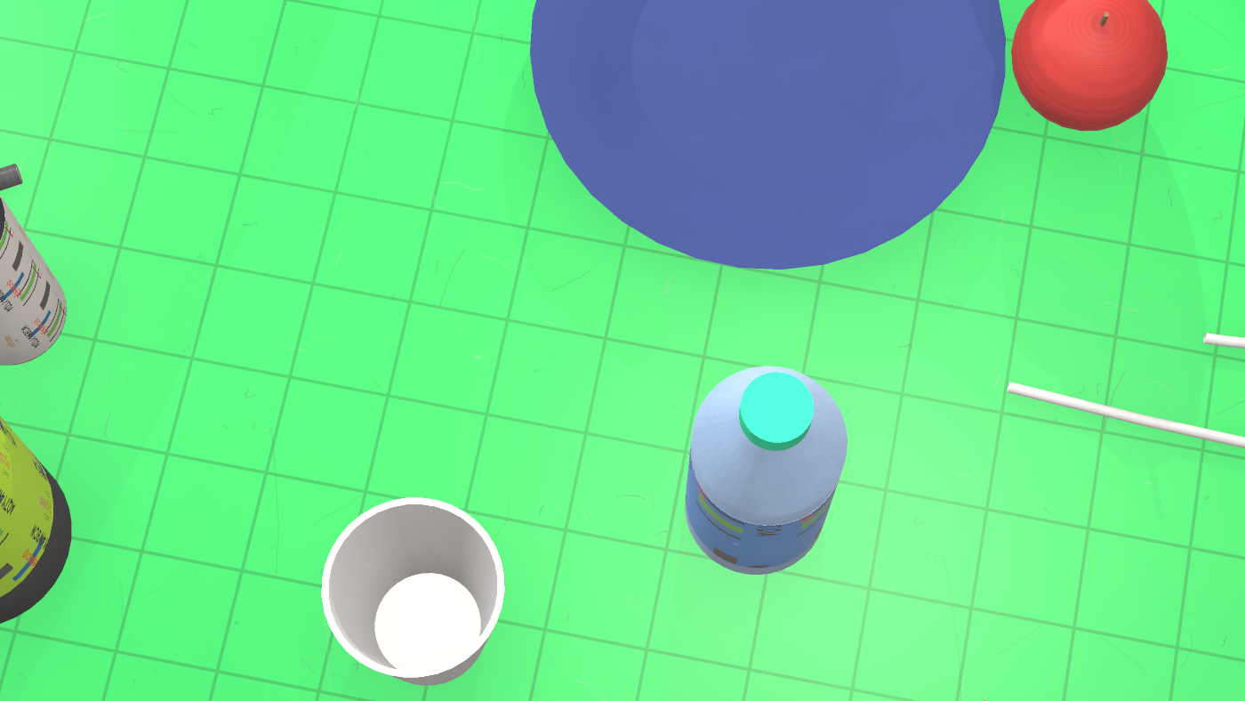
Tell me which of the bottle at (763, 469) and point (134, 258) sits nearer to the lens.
The bottle at (763, 469)
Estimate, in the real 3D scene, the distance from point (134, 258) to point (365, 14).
Approx. 17 centimetres
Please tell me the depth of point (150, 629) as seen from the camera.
Approx. 115 centimetres
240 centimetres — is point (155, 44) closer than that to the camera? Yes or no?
Yes
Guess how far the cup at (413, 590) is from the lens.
Approx. 115 centimetres
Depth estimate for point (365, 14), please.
Approx. 124 centimetres
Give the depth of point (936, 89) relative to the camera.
Approx. 122 centimetres
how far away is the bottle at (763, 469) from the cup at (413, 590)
Approx. 21 centimetres
